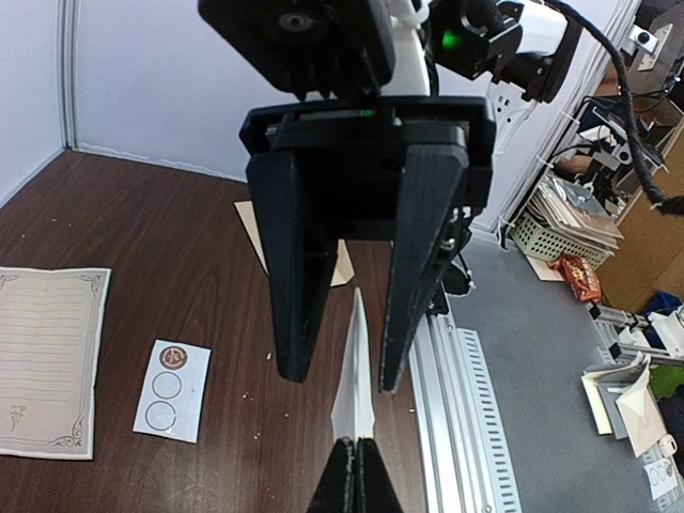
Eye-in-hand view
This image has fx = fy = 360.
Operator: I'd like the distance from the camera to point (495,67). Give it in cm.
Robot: 19.4
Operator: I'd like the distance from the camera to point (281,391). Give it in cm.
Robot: 38.0
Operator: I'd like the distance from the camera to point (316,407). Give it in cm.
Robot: 37.8
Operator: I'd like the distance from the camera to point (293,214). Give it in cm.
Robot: 11.7
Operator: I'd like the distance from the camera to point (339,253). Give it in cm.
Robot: 57.5
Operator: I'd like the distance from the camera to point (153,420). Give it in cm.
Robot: 30.3
